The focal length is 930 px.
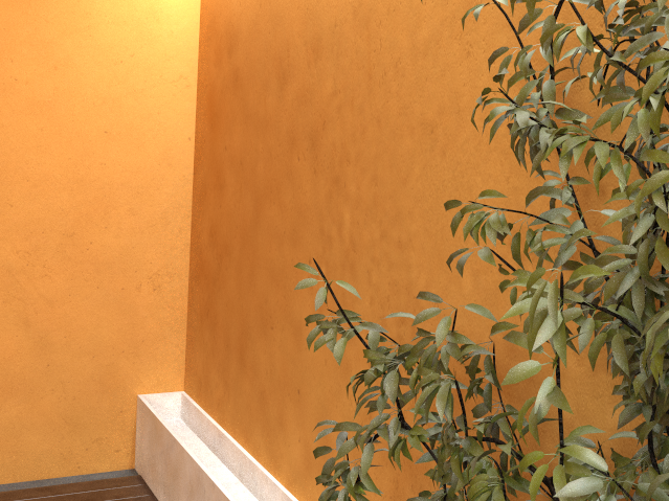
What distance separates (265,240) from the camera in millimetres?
3964

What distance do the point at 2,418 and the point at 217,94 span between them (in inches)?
75.1

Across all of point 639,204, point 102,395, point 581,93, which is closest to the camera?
point 639,204

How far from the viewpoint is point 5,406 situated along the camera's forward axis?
4617 millimetres

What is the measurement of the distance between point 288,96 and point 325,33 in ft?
1.28

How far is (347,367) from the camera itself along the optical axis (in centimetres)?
329

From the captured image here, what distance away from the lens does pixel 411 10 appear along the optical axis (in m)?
2.87

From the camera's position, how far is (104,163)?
4.65m

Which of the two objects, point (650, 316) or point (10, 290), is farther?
point (10, 290)

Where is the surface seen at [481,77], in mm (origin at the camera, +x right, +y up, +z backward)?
(404, 477, -2539)

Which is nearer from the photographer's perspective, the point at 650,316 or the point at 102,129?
the point at 650,316

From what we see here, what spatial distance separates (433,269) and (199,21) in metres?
2.53

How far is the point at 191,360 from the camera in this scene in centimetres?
490

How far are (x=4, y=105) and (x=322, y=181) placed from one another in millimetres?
1836

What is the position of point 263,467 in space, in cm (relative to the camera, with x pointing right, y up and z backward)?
(-30, -92, -400)

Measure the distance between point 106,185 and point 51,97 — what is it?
0.50 meters

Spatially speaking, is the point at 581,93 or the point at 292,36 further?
the point at 292,36

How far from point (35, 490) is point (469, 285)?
2911mm

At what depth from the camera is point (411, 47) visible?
2868 millimetres

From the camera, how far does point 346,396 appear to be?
3295 mm

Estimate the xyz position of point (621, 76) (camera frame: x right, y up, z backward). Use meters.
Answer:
(0.52, 0.32, -1.67)

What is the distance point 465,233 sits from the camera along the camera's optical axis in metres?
2.01

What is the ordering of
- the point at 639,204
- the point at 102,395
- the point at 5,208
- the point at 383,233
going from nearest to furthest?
the point at 639,204 < the point at 383,233 < the point at 5,208 < the point at 102,395
